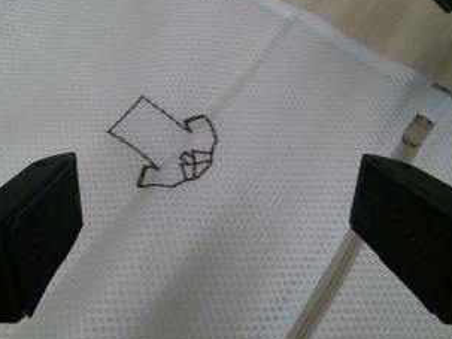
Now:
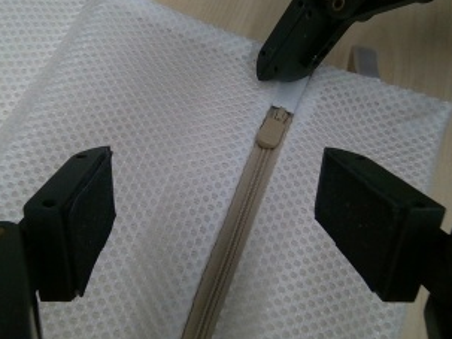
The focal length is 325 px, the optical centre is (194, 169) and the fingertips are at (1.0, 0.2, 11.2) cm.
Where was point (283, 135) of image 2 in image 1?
[424, 138]
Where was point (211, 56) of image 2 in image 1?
[370, 72]
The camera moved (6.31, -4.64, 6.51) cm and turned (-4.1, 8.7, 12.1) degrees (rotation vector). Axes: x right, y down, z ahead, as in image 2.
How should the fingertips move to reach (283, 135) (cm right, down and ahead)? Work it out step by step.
Same point in image 1: (424, 138)
Lens distortion: small
Without the rotation = (424, 138) rotated by (4.1, -8.7, -12.1) degrees = (347, 79)
Disparity in x = 347 - 283 = 64 px
Pixels from centre = 347 - 194 = 153 px
Depth = (focal length * move right - pixels from centre * move ahead) / disparity = (325 * 6.31 - 153 * 6.51) / 64 = (2050.75 - 996.03) / 64 = 1054.72 / 64 = 16.5 cm
Right of the camera = (x - centre x) * depth / focal length = (283 - 194) * 16.5 / 325 = 4.5 cm
Down from the camera = (y - centre y) * depth / focal length = (135 - 169) * 16.5 / 325 = -1.7 cm
Offset = (right, down, depth) - fingertips = (4.5, -1.7, 16.5) - (1.0, 0.2, 11.2) = (3.5, -1.9, 5.3) cm
Between the fingers? no
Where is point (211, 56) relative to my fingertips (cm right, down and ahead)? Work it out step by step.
Same point in image 1: (370, 72)
Lens distortion: small
Without the rotation = (370, 72) rotated by (4.1, -8.7, -12.1) degrees = (290, 24)
Disparity in x = 290 - 211 = 79 px
Pixels from centre = 290 - 194 = 96 px
Depth = (focal length * move right - pixels from centre * move ahead) / disparity = (325 * 6.31 - 96 * 6.51) / 79 = (2050.75 - 624.96) / 79 = 1425.79 / 79 = 18.0 cm
Right of the camera = (x - centre x) * depth / focal length = (211 - 194) * 18.0 / 325 = 0.9 cm
Down from the camera = (y - centre y) * depth / focal length = (56 - 169) * 18.0 / 325 = -6.3 cm
Offset = (right, down, depth) - fingertips = (0.9, -6.3, 18.0) - (1.0, 0.2, 11.2) = (-0.1, -6.5, 6.8) cm
Between the fingers? no
